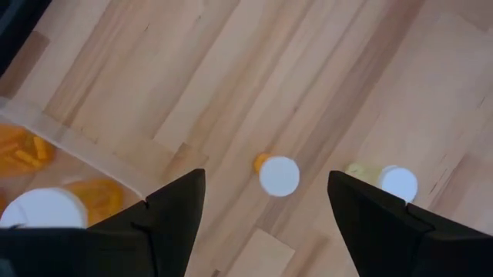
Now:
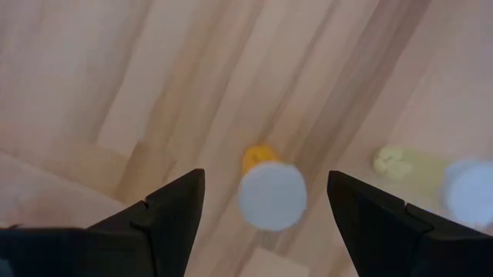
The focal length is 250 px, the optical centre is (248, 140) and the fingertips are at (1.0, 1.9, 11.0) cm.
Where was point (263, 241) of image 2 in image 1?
[263, 223]
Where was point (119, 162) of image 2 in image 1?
[167, 156]
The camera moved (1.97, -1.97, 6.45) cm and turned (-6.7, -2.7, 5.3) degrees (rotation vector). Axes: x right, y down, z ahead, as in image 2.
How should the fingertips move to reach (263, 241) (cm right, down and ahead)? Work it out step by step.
Match in image 1: (263, 223)
Lens distortion: small
Corrected for the turn = (263, 223) rotated by (6.7, 2.7, -5.3) degrees = (280, 190)
Disparity in y = 190 - 241 = -51 px
Pixels from centre = 190 - 140 = 50 px
Depth = (focal length · move down - pixels from centre · move ahead) / disparity = (250 · (-1.97) - 50 · 6.45) / (-51) = (-492.5 - 322.5) / (-51) = -815 / (-51) = 16.0 cm
Right of the camera = (x - centre x) · depth / focal length = (263 - 248) · 16.0 / 250 = 1.0 cm
Down from the camera = (y - centre y) · depth / focal length = (241 - 140) · 16.0 / 250 = 6.5 cm
Offset = (right, down, depth) - fingertips = (1.0, 6.5, 16.0) - (1.0, 1.9, 11.0) = (0.0, 4.6, 5.0) cm
Between the fingers? no
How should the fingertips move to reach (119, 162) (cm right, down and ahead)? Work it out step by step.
Match in image 1: (167, 156)
Lens distortion: small
Corrected for the turn = (167, 156) rotated by (6.7, 2.7, -5.3) degrees = (180, 134)
Disparity in x = 180 - 119 = 61 px
Pixels from centre = 180 - 248 = -68 px
Depth = (focal length · move right - pixels from centre · move ahead) / disparity = (250 · 1.97 - (-68) · 6.45) / 61 = (492.5 - (-438.6)) / 61 = 931.1 / 61 = 15.3 cm
Right of the camera = (x - centre x) · depth / focal length = (119 - 248) · 15.3 / 250 = -7.9 cm
Down from the camera = (y - centre y) · depth / focal length = (162 - 140) · 15.3 / 250 = 1.3 cm
Offset = (right, down, depth) - fingertips = (-7.9, 1.3, 15.3) - (1.0, 1.9, 11.0) = (-8.9, -0.6, 4.3) cm
Between the fingers? no
